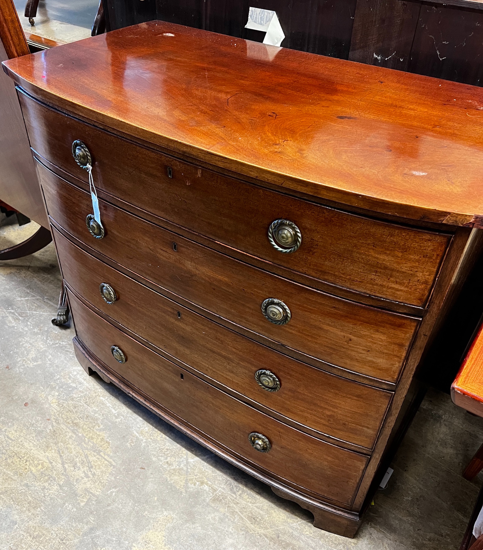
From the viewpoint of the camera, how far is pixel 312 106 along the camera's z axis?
3.32 ft

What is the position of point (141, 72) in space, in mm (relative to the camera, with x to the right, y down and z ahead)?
(-234, -472, 1135)

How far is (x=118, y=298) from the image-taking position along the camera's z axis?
4.45ft

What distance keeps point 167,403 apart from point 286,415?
18.3 inches

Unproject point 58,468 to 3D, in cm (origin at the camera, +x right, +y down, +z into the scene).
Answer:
(-56, 59, 148)

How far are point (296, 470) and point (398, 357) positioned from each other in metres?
0.51

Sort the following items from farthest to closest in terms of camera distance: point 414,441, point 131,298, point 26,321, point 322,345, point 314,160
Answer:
point 26,321 > point 414,441 > point 131,298 > point 322,345 > point 314,160

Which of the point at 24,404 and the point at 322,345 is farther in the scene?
the point at 24,404

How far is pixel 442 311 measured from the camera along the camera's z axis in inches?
35.7

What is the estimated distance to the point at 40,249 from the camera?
2271 millimetres

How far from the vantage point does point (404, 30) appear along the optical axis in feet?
3.79

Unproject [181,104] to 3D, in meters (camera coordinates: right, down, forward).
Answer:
(-0.12, -0.35, 1.00)

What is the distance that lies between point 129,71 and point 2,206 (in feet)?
4.97

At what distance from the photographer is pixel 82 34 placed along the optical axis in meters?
2.01

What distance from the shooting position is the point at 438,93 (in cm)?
108

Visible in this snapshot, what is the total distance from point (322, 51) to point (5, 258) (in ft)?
5.42

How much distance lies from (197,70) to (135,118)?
303 mm

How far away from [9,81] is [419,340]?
138cm

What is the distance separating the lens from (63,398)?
5.50 feet

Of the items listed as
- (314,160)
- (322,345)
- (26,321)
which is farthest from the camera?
(26,321)

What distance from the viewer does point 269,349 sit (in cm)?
108

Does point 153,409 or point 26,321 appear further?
point 26,321

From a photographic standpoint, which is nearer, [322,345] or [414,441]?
[322,345]
